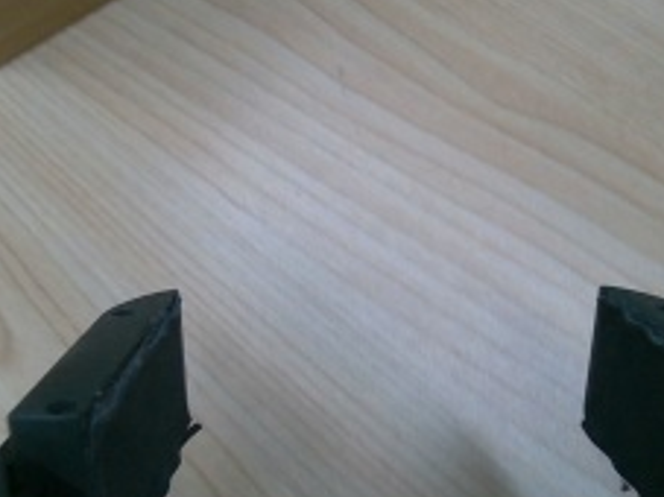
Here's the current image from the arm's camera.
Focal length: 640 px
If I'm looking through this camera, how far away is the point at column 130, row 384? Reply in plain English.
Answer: 7.2 centimeters, roughly.
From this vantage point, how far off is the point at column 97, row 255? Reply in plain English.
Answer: The depth is 13.2 centimeters.
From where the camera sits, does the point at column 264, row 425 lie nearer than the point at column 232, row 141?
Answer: Yes.
